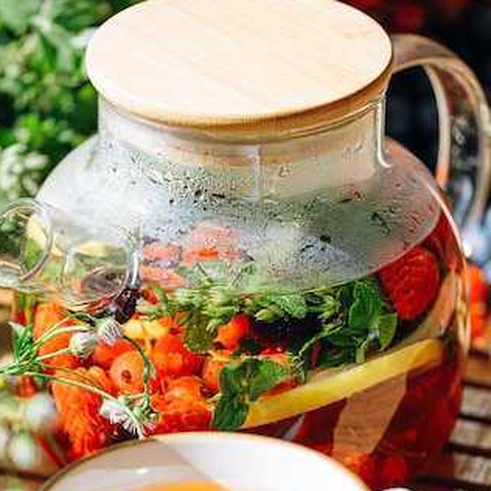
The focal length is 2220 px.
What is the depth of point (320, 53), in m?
0.698
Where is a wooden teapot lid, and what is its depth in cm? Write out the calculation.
Pixel: (241, 61)
Endpoints: (86, 61), (390, 58)
Apparent size = sqrt((390 - 86)**2 + (61 - 58)**2) = 304 px
Actual size ~ 9.5 cm
Distance = focal length * actual size / apparent size = 2220 * 9.5 / 304 = 69.4 cm
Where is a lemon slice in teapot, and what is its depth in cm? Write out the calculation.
Pixel: (342, 383)
Endpoints: (244, 423), (442, 345)
Apparent size = sqrt((442 - 244)**2 + (423 - 345)**2) = 213 px
Actual size ~ 6.7 cm
Distance = focal length * actual size / apparent size = 2220 * 6.7 / 213 = 69.8 cm
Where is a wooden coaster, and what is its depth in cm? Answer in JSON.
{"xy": [482, 462], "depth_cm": 78.6}
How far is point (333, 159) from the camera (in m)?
0.698
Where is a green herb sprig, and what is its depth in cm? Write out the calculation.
Pixel: (295, 316)
Endpoints: (140, 313), (398, 322)
Apparent size = sqrt((398 - 140)**2 + (322 - 313)**2) = 258 px
Actual size ~ 8.0 cm
Distance = focal length * actual size / apparent size = 2220 * 8.0 / 258 = 68.8 cm
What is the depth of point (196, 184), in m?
0.692
